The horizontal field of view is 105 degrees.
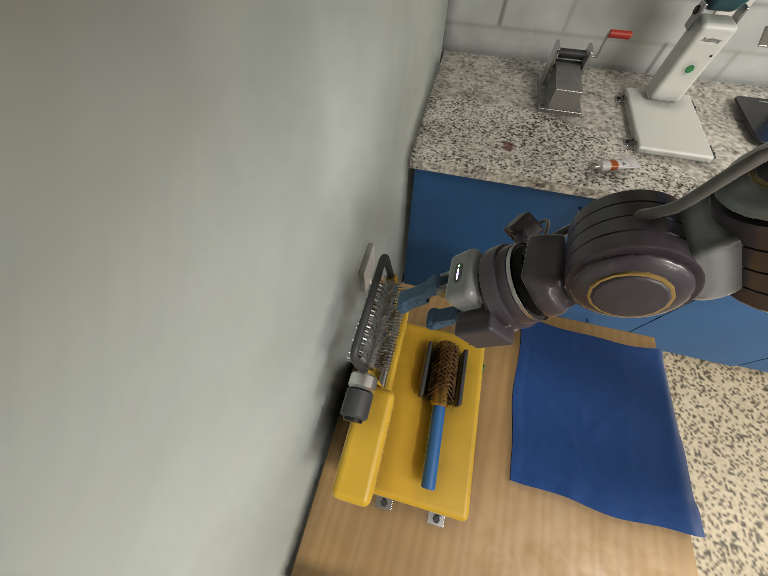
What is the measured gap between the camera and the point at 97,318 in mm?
111

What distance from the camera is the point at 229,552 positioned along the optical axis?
0.263 m

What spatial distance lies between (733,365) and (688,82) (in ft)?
4.096

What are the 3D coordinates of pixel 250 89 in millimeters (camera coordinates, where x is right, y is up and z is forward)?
(-74, 109, 164)

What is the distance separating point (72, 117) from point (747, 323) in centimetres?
168.3

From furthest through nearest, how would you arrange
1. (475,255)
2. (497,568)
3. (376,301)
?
1. (497,568)
2. (376,301)
3. (475,255)

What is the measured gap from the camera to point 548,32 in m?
0.950

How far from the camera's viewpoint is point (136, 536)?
153 millimetres

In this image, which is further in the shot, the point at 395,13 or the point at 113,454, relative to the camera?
the point at 395,13

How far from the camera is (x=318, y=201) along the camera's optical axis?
288 millimetres

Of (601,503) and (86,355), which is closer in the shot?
(86,355)

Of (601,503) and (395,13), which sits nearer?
(395,13)

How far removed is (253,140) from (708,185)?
0.232 metres

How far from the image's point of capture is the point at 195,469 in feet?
0.622

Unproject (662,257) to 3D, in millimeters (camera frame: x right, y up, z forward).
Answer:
(139, 15, 149)

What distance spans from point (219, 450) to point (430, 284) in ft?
0.674

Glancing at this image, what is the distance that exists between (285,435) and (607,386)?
0.619m

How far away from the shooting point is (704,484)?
1188 mm

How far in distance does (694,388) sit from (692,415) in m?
0.131

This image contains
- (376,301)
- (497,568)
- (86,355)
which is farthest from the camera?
(497,568)

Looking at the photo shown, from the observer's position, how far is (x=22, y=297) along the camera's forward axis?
0.089 meters

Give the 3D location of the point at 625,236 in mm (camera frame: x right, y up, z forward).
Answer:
(128, 27, 158)

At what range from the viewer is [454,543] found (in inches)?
19.19
